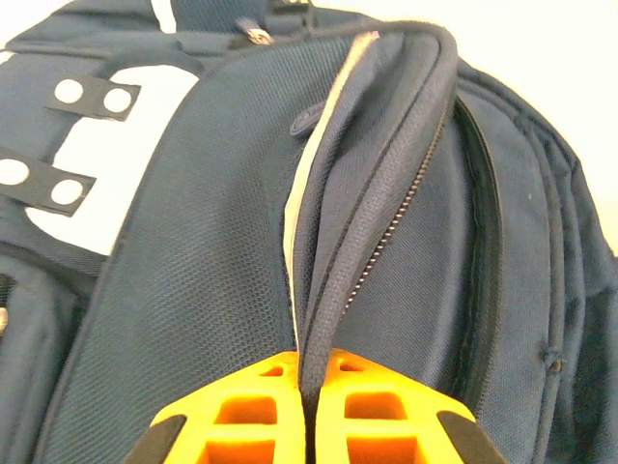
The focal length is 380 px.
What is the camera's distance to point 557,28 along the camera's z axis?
0.256 m

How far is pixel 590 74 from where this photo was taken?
0.242 metres

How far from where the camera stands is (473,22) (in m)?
0.269

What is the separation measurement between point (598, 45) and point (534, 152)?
0.130 m

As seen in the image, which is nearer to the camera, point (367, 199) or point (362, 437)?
point (362, 437)

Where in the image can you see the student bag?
[203,251]

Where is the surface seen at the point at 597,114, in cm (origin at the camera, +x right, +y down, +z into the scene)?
(18.4, -7.2, 23.4)

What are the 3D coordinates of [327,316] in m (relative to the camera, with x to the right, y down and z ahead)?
(0.005, 0.018, 0.079)

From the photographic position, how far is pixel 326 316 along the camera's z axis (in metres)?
0.079

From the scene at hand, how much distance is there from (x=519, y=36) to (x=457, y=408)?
28.5 cm

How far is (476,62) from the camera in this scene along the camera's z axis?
258mm

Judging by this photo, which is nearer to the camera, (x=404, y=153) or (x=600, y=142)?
(x=404, y=153)

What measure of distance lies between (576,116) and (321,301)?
0.246 meters

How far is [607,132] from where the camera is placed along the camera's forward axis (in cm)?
22.9

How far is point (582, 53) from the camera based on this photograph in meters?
0.248

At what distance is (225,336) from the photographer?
5.33 inches

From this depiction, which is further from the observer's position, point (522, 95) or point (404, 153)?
point (522, 95)
